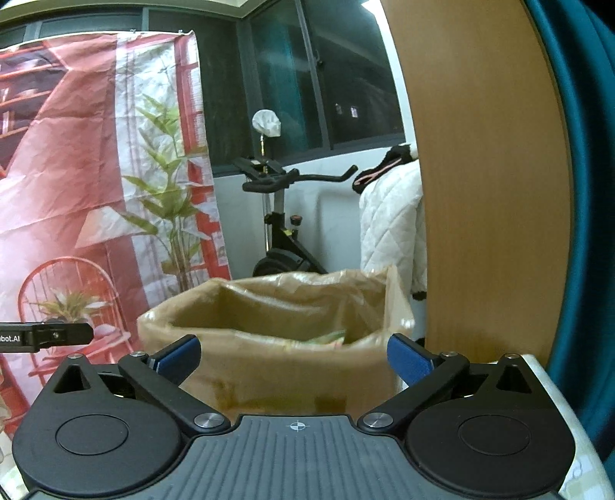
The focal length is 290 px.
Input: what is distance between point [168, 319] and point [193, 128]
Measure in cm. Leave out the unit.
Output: 99
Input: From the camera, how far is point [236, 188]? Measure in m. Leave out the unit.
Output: 1.62
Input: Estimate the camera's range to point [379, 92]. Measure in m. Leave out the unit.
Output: 1.18
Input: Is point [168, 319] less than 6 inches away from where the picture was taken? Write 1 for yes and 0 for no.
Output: 0
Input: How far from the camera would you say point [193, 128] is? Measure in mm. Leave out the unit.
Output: 1044
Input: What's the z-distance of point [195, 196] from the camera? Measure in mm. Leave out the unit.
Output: 1097
